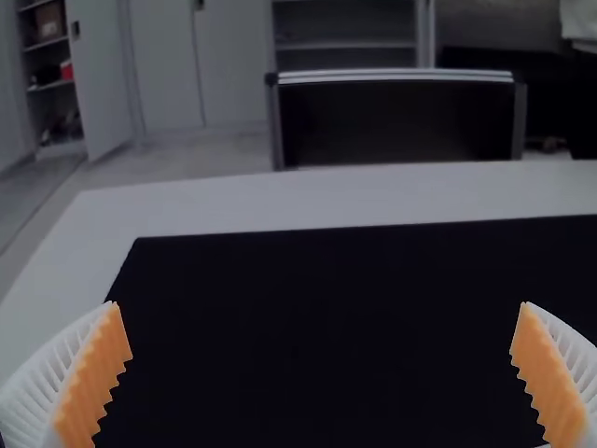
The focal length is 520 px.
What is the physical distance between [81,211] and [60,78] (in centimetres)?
307.1

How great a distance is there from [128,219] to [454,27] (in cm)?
338.7

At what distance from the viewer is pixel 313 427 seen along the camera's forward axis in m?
0.445

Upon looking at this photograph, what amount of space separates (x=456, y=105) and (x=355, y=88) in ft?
1.018

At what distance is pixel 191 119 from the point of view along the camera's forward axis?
341.8cm

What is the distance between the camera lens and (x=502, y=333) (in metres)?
0.543

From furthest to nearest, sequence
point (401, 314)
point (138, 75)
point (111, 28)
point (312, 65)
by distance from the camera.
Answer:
point (312, 65)
point (138, 75)
point (111, 28)
point (401, 314)

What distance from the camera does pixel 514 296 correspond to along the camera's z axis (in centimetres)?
60.1

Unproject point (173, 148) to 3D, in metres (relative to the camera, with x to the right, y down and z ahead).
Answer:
(-1.040, -0.573, 3.335)

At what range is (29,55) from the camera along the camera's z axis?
10.440 feet

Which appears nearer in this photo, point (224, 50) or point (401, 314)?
point (401, 314)

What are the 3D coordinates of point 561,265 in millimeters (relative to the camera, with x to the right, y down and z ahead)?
(330, 45, 651)

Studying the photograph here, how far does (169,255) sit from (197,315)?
0.506ft

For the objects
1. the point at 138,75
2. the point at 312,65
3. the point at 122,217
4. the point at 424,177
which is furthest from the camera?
the point at 312,65

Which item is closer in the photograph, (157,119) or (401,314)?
(401,314)

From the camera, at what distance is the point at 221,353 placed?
53.9 cm

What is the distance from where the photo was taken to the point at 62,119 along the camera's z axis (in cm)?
375.2

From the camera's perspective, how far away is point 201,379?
0.504m

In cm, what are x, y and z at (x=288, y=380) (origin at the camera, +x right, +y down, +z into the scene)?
(-3.7, 14.9, 50.2)

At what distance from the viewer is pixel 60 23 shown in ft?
9.903

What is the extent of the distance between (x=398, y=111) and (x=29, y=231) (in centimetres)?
214.1

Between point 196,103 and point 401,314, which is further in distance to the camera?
point 196,103

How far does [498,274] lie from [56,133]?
13.157 ft
